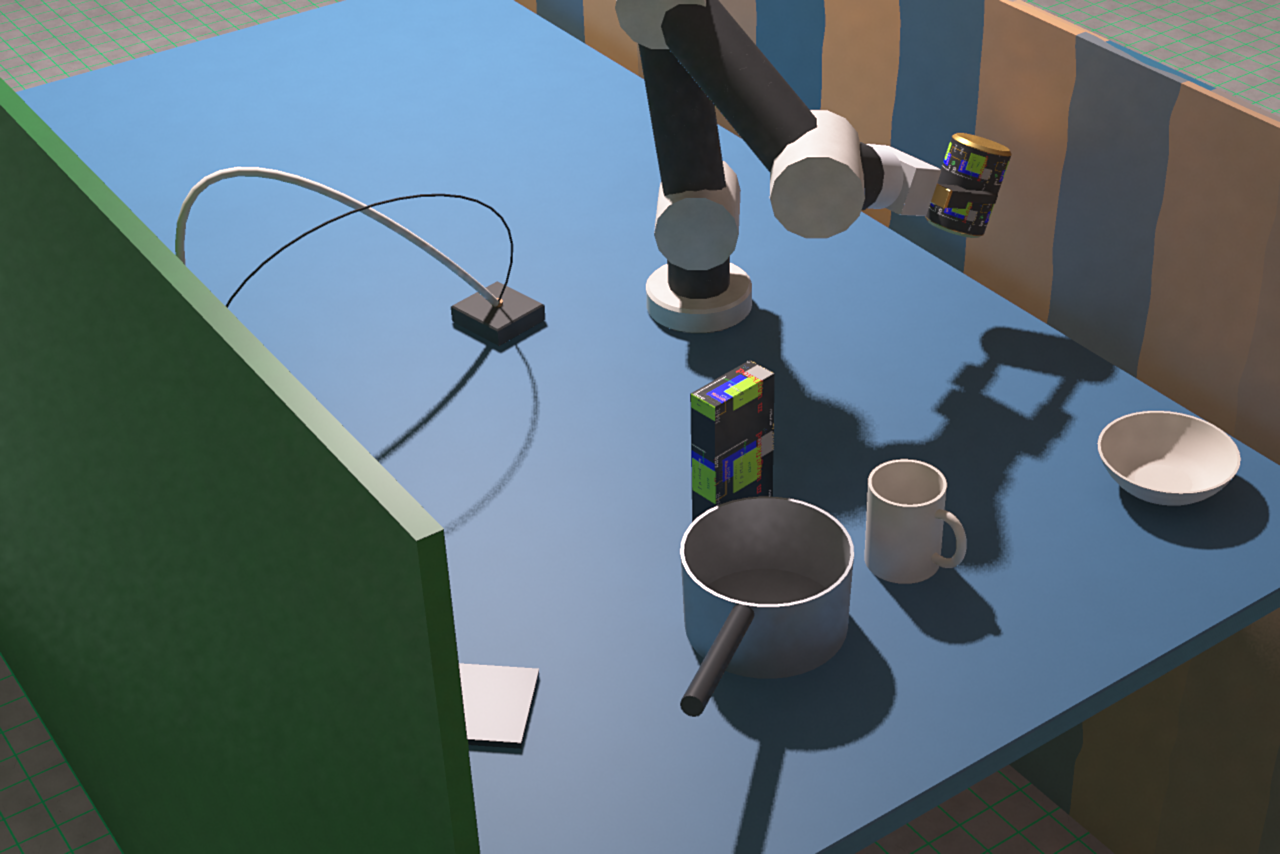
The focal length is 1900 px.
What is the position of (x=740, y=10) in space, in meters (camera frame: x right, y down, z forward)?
(0.144, -0.596, 2.719)

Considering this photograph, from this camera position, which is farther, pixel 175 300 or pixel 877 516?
pixel 877 516

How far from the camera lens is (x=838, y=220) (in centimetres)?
206.4

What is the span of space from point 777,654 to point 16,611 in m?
1.408

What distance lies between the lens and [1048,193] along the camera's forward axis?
231.1 cm

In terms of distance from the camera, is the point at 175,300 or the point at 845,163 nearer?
the point at 175,300

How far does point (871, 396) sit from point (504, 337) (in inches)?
18.08

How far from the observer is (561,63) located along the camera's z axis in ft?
9.871

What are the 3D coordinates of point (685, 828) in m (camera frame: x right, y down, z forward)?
(0.041, 0.359, 1.700)

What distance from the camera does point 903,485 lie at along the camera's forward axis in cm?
198.4

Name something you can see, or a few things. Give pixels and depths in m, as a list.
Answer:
- mug (908,522): 1.916 m
- can (973,174): 2.249 m

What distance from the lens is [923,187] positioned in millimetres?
2162

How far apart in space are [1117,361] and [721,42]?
25.09 inches

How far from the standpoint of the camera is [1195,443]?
2107mm

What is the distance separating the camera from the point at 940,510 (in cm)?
192.0

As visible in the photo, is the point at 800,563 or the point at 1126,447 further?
the point at 1126,447

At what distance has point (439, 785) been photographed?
1342mm

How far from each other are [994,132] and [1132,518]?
0.567 metres
